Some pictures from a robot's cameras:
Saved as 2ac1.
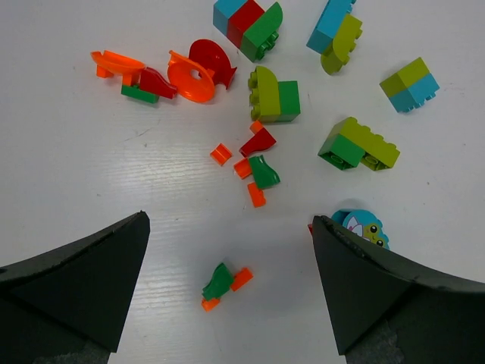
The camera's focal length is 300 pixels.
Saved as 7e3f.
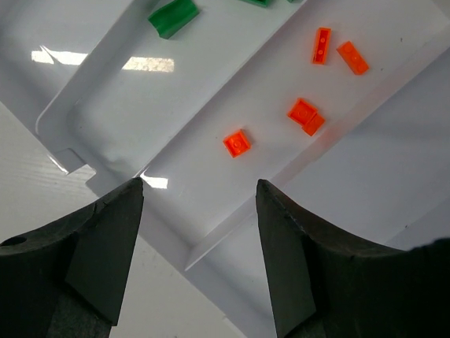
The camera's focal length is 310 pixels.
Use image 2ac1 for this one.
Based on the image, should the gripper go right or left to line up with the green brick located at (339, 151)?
Right.
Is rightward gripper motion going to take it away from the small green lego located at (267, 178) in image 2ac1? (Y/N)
N.
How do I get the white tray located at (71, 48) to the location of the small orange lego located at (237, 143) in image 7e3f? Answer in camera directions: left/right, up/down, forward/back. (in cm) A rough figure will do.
13 cm to the right, 8 cm down, 1 cm back.
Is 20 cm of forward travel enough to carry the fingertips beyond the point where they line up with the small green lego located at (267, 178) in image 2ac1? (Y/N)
Y.
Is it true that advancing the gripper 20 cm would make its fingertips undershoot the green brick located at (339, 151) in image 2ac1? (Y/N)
N.
